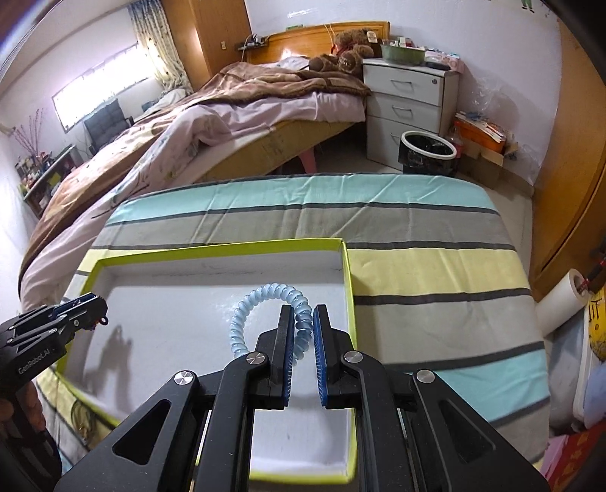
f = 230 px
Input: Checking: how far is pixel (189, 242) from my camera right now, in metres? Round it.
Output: Roughly 0.23 m
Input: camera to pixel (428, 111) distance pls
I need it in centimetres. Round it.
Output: Roughly 76 cm
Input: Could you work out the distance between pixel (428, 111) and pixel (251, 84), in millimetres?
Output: Roughly 782 mm
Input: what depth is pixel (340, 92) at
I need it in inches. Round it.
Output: Roughly 34 in
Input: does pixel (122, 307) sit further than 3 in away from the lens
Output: Yes
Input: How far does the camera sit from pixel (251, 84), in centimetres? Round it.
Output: Roughly 81 cm
